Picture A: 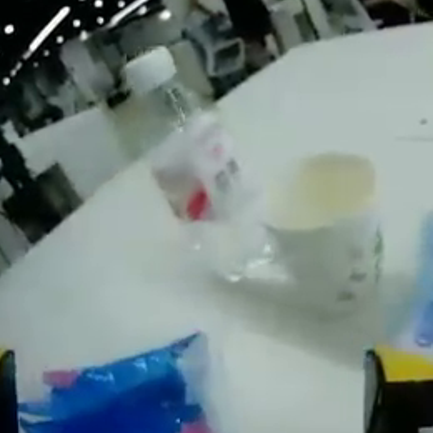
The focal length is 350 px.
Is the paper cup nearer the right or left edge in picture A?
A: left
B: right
B
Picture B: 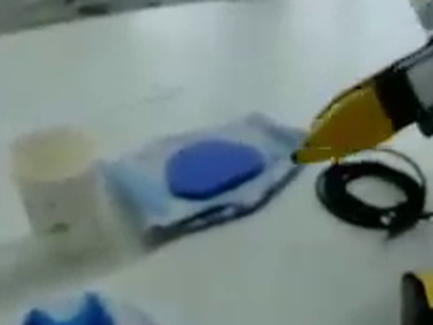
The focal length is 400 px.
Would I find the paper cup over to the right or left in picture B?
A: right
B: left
B
